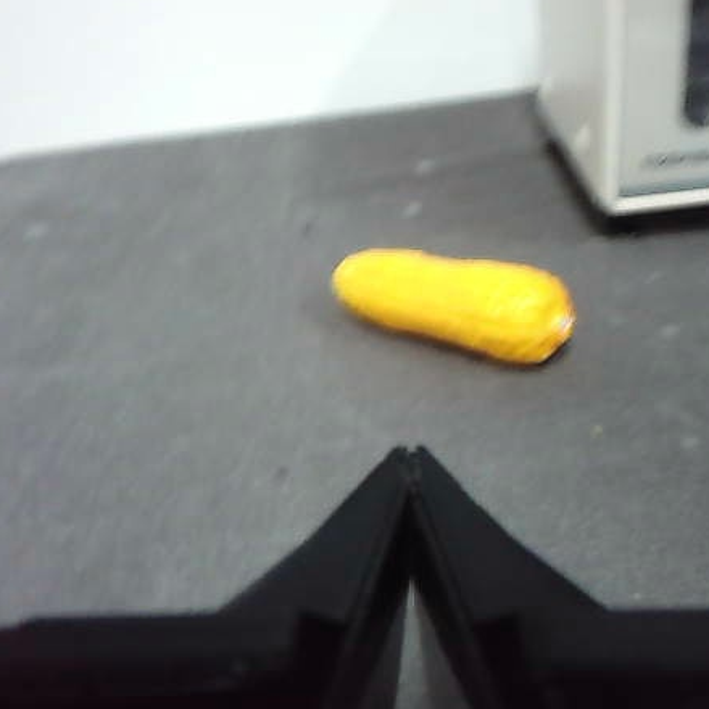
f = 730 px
[request] Before I pick it up, is the yellow vegetable at pixel (509, 313) wider than 0.077 metres? Reply YES or NO.
[reply] NO.
[request] Camera distance of the yellow vegetable at pixel (509, 313)? Reply in plain English.
[reply] The camera is 0.332 metres from the yellow vegetable at pixel (509, 313).
